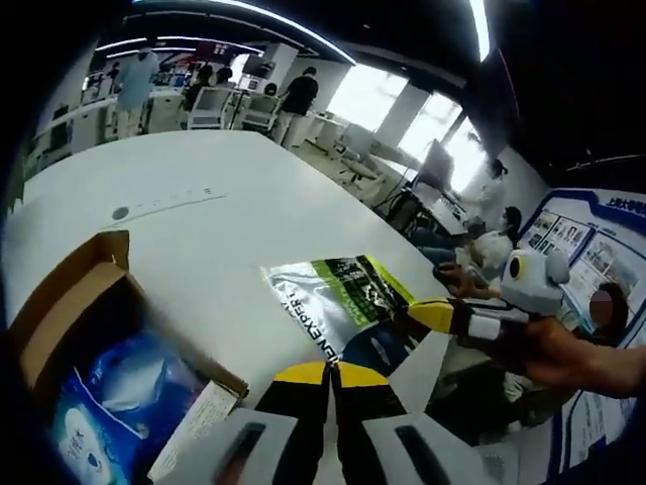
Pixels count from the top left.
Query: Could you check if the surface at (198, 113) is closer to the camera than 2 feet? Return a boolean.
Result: False
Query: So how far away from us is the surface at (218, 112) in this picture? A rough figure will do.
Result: Looks like 6 feet.
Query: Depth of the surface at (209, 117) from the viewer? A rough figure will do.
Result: Its depth is about 6 feet.
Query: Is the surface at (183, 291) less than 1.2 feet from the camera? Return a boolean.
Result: True
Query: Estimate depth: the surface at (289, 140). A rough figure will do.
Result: 10 feet, roughly.
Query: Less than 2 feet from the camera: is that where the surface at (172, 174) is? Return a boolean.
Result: True
